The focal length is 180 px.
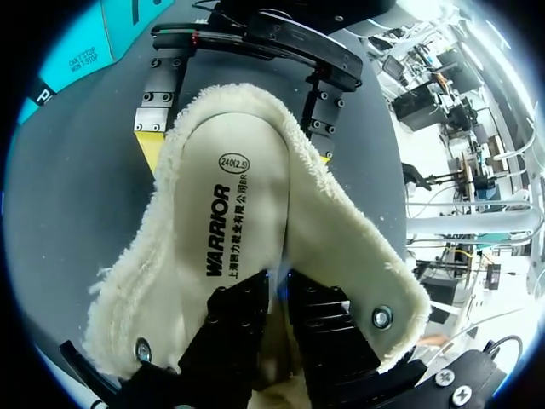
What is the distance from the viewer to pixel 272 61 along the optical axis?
14.0cm

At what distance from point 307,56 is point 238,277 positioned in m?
0.137

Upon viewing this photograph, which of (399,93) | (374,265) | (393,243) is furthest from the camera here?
(399,93)

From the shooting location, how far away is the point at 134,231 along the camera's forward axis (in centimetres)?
9.1

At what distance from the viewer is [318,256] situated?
0.092 metres

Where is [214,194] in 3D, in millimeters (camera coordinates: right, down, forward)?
(-34, -8, 93)

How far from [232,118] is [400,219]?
21.3 cm

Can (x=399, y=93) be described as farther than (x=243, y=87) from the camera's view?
Yes

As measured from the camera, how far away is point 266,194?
103mm

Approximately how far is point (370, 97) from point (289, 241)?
23.5 cm

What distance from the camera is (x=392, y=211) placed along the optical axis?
181 millimetres

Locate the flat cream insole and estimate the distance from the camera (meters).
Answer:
(234, 197), 0.097 meters

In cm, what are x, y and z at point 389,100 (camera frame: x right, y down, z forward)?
(122.4, -119.4, 141.3)

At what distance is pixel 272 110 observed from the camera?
9.4cm

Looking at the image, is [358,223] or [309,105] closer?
[358,223]

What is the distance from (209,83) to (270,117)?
7.5cm

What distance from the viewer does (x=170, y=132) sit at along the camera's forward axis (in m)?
0.076

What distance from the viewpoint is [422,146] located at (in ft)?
5.582
